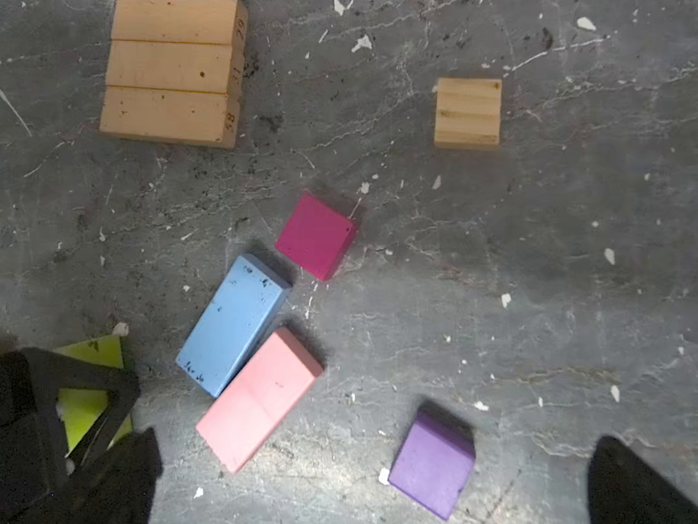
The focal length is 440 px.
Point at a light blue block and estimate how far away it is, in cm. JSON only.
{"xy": [224, 337], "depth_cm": 21.7}
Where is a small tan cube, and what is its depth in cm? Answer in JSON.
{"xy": [467, 111], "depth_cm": 20.7}
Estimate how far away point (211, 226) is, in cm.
24.1
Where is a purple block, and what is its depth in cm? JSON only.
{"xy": [431, 469], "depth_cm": 19.3}
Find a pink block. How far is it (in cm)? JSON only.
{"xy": [282, 370], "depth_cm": 21.0}
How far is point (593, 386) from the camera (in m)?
0.198
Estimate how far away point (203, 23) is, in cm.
23.9
